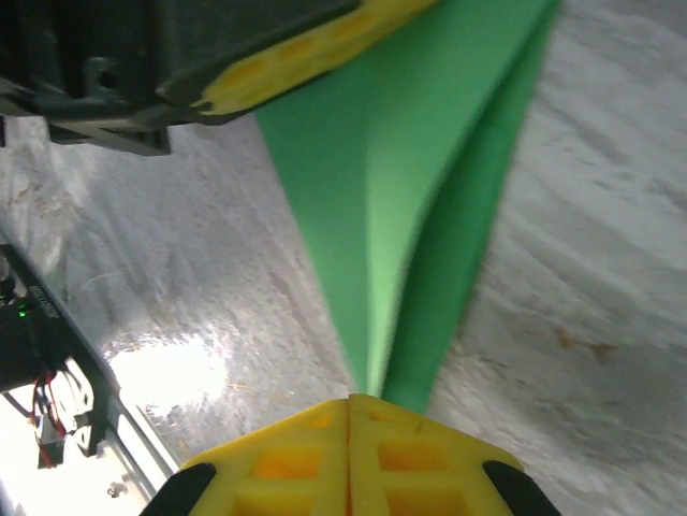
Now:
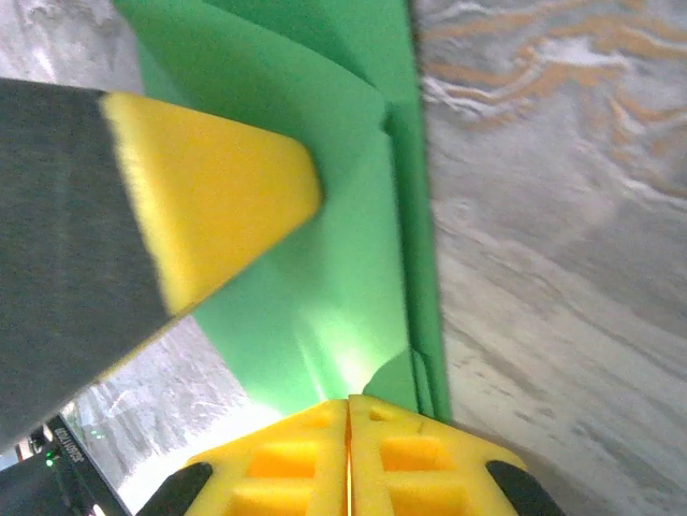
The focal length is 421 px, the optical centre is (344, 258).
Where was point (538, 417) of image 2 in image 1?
[616, 182]
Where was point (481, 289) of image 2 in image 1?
[592, 67]
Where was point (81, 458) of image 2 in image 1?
[55, 315]
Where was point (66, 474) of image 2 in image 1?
[38, 327]
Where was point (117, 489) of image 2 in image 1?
[95, 344]
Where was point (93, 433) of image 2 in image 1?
[78, 288]
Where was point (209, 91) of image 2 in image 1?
out of view
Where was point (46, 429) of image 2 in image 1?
[19, 285]
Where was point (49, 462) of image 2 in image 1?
[22, 314]
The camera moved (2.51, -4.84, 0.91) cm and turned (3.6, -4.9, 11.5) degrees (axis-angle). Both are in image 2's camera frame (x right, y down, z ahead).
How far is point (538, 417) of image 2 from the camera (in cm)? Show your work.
In image 1: (616, 182)
Lens distortion: small
Without the rotation = (616, 182) rotated by (-3.6, 4.9, -11.5) degrees = (646, 147)
Shift in y = 147 - 417 = -270 px
Pixels from centre = 147 - 258 = -111 px
Depth = (focal length × move down - pixels from centre × move ahead) / shift = (421 × (-4.84) - (-111) × 0.91) / (-270) = (-2037.64 - (-101.01)) / (-270) = -1936.63 / (-270) = 7.2 cm
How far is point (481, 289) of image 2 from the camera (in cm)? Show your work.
In image 1: (592, 67)
Lens distortion: small
Without the rotation = (592, 67) rotated by (-3.6, 4.9, -11.5) degrees = (592, 40)
Shift in y = 40 - 289 = -249 px
Pixels from centre = 40 - 258 = -218 px
Depth = (focal length × move down - pixels from centre × move ahead) / shift = (421 × (-4.84) - (-218) × 0.91) / (-249) = (-2037.64 - (-198.38)) / (-249) = -1839.26 / (-249) = 7.4 cm
